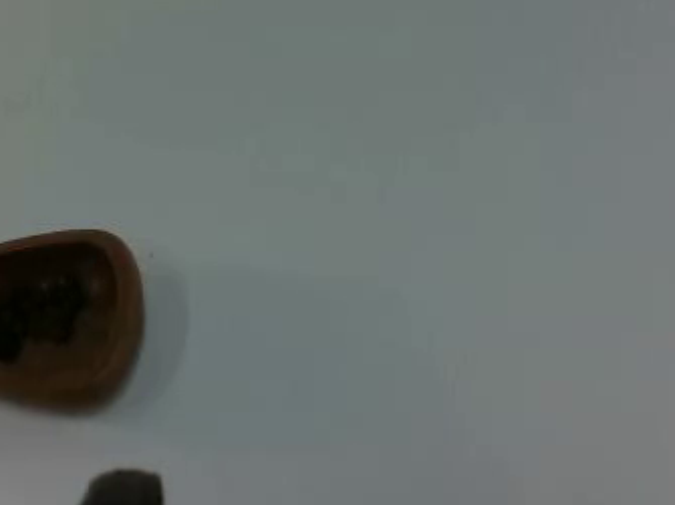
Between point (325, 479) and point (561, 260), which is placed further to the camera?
point (561, 260)

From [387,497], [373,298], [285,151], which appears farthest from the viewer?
[285,151]

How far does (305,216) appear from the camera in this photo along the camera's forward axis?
507 millimetres

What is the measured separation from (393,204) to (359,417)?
104mm

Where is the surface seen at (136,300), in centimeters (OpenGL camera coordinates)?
(-7.5, -1.8, -45.4)

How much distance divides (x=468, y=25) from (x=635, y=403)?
210 mm

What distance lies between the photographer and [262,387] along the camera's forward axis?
455 mm

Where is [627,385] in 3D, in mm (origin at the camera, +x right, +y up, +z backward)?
(104, -48, -462)

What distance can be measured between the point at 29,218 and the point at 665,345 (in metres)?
0.26

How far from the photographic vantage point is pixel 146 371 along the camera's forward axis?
0.46 meters

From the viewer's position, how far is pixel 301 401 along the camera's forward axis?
0.45 metres

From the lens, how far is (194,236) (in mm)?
499

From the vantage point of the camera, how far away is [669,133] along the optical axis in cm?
54.3

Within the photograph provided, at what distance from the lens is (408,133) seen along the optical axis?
53.9 cm

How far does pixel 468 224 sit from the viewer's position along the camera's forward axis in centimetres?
50.8

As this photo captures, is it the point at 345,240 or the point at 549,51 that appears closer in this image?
the point at 345,240

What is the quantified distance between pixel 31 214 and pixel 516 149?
20.8 centimetres

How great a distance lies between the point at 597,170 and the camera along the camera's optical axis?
52.9cm

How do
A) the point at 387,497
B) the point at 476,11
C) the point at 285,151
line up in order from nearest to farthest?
the point at 387,497 → the point at 285,151 → the point at 476,11

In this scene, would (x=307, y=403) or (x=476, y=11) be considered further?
(x=476, y=11)

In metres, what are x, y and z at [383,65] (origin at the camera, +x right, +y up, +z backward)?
(0.021, 0.086, -0.565)

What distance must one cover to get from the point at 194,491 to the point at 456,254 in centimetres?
14.6
